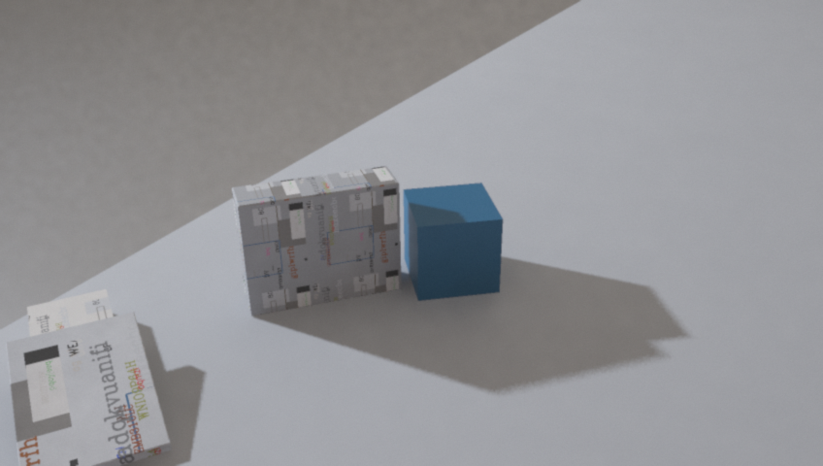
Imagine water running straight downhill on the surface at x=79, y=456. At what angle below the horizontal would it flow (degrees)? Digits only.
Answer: 11
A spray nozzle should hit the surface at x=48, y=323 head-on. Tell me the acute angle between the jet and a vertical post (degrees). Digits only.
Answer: 0
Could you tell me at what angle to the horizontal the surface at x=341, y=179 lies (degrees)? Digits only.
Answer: 0
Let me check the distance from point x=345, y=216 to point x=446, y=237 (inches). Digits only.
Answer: 2.6
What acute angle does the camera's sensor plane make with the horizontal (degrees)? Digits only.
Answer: 61
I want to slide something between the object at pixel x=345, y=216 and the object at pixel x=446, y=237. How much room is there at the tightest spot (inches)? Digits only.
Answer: 0.3
